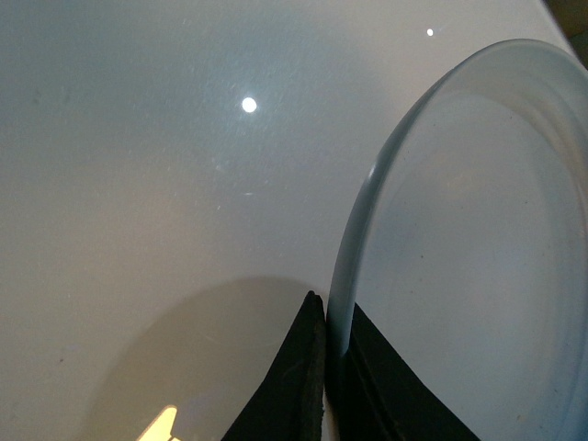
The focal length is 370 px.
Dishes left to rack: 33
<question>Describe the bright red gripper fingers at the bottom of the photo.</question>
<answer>The gripper fingers are black, not bright red.</answer>
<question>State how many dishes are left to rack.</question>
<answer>33 dishes</answer>
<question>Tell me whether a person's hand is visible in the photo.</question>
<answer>No, there isn't one.</answer>
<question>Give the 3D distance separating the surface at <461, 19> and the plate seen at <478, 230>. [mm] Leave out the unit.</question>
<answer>373</answer>
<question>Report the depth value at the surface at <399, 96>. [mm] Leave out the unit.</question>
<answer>361</answer>
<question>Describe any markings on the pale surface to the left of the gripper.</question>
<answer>It has small dark specks scattered across it, along with bright spots of reflected light.</answer>
